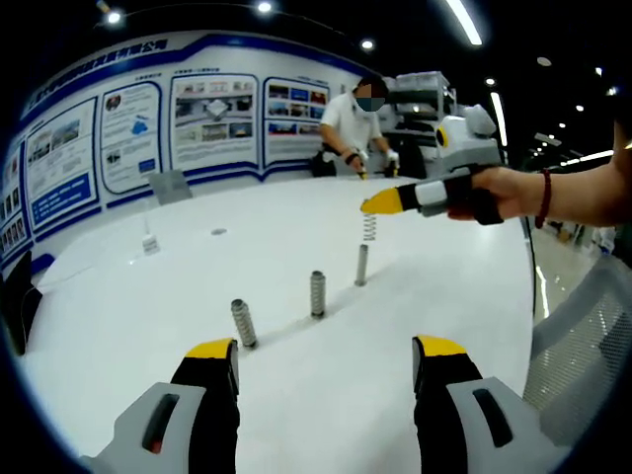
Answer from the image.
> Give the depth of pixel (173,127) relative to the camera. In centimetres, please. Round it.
Roughly 141 centimetres from the viewpoint.
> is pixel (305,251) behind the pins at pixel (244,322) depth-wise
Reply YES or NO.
YES
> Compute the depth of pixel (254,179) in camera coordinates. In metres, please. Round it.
Somewhere near 2.22 metres.
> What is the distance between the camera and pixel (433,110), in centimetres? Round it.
Its depth is about 281 centimetres.
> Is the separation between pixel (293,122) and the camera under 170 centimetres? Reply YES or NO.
NO
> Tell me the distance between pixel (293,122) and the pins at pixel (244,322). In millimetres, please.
I get 2570 millimetres.
